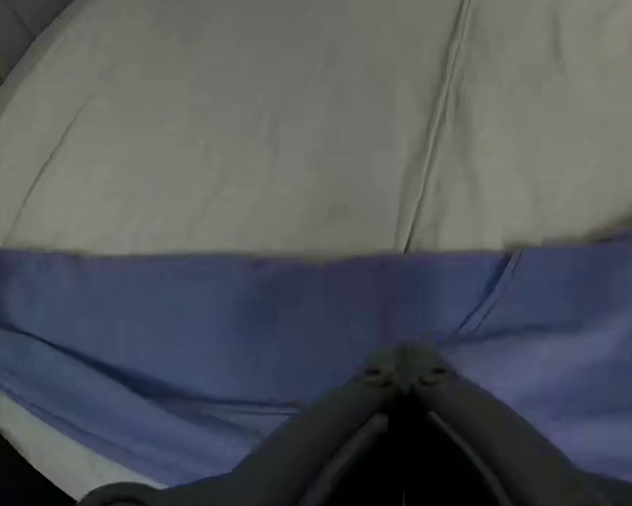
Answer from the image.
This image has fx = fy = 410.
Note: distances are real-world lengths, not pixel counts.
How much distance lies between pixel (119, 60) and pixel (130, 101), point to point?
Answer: Roughly 140 mm.
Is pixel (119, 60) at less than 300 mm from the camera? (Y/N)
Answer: N
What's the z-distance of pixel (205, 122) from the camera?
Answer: About 381 mm from the camera.
